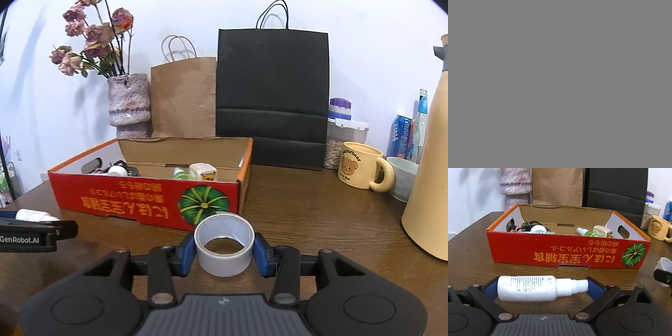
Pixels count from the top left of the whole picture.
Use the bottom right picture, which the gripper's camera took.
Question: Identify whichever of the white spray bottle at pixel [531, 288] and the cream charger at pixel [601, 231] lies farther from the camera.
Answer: cream charger

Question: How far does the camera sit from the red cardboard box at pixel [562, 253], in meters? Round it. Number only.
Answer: 0.23

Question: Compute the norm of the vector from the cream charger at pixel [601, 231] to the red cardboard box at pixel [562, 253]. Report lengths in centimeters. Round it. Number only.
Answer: 15

